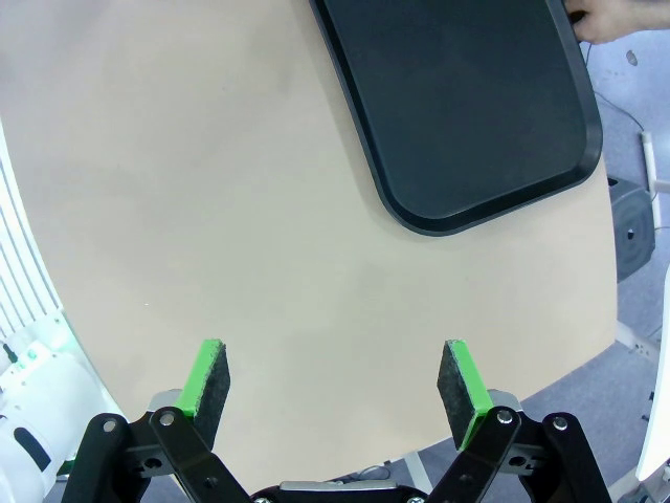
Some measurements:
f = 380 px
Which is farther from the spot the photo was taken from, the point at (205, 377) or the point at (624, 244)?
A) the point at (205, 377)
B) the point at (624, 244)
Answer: B) the point at (624, 244)
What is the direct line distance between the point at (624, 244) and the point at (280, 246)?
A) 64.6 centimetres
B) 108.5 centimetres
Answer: B) 108.5 centimetres
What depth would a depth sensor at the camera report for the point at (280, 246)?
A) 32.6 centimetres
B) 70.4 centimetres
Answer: A) 32.6 centimetres
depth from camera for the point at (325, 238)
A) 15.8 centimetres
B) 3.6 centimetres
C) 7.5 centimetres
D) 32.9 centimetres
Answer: D) 32.9 centimetres
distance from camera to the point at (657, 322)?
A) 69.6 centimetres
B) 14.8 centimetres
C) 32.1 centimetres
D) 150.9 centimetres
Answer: D) 150.9 centimetres
